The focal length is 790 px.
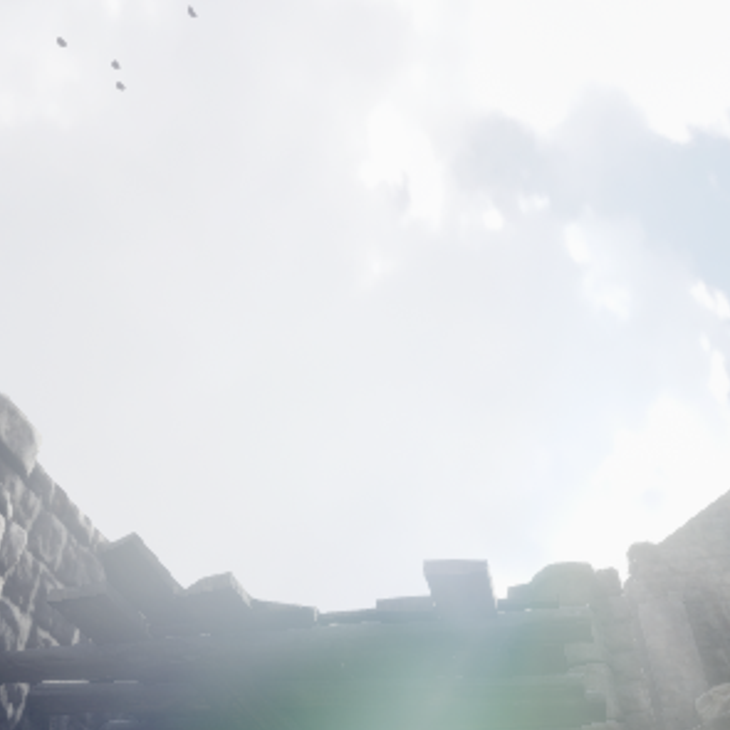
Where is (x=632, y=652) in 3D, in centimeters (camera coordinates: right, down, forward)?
(290, 314, 800)

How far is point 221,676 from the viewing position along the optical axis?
564 cm

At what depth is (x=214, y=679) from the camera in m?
5.65

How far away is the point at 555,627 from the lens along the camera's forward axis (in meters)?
4.75

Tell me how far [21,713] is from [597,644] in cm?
539

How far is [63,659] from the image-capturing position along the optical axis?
18.0 ft

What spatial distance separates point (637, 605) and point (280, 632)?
19.4m

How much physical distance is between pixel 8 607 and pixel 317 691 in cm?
253

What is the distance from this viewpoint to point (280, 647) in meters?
5.15

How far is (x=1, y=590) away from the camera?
5.87 m

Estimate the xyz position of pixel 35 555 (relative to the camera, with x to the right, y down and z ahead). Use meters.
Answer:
(-2.68, 1.64, 6.85)

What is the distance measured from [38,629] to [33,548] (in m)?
0.67

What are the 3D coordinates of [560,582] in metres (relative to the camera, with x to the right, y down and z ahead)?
(2.21, 2.48, 8.46)

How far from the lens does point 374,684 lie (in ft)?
18.7

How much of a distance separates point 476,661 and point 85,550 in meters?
3.99

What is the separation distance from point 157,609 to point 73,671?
28.4 inches

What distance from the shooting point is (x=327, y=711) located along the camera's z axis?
6207 mm

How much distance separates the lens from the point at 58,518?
7.27 metres
